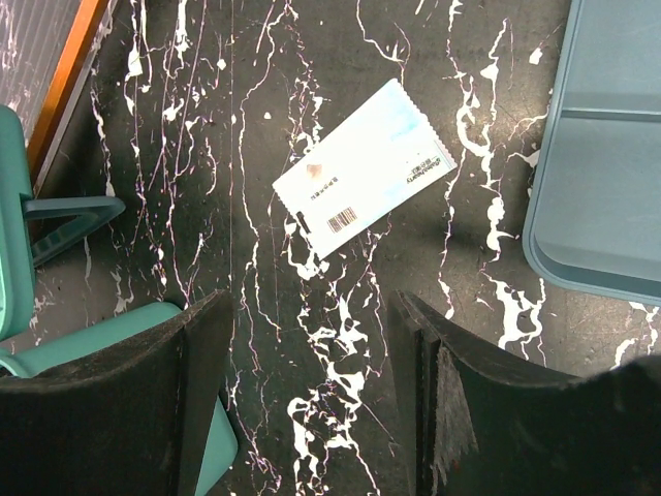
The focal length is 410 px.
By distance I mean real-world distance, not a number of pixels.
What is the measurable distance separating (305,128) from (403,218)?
3.25 inches

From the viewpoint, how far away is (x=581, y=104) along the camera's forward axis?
7.46 inches

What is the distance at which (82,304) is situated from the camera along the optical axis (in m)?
0.385

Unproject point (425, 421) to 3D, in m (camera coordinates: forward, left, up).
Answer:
(0.097, -0.022, -0.040)

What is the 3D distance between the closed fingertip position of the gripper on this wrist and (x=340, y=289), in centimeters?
11.7

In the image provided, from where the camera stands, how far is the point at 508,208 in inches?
8.39

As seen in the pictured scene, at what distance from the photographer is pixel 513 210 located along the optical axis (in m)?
0.212

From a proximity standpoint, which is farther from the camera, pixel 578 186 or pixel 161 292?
pixel 161 292

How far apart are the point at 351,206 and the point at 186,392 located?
0.167m

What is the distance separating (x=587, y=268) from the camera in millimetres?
202

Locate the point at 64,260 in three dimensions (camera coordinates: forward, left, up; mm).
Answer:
(382, 253, -9)

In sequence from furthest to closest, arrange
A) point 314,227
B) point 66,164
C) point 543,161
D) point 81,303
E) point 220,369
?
point 81,303 → point 66,164 → point 314,227 → point 543,161 → point 220,369

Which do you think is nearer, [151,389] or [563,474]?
[563,474]

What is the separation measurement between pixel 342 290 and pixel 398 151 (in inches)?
3.72

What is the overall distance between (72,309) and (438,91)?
384 mm

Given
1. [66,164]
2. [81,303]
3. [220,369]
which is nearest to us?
[220,369]

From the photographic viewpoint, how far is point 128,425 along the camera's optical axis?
6.8cm

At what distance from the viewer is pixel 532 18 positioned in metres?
0.192

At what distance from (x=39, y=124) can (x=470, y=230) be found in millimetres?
330

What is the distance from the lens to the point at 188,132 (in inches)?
11.42

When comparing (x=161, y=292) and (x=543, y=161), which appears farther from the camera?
(x=161, y=292)

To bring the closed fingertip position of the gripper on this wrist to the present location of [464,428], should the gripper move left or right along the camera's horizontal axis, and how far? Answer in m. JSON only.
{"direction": "right", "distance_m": 0.031}

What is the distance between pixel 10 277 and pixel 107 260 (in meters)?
0.130

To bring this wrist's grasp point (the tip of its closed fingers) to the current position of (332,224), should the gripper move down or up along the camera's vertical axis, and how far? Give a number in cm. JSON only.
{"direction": "up", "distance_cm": 3.4}

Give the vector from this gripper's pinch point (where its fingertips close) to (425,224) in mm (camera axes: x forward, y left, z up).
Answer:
(84, -62, 32)

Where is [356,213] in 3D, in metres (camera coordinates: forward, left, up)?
(0.245, -0.015, 0.023)

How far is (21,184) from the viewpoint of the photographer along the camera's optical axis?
24.6 cm
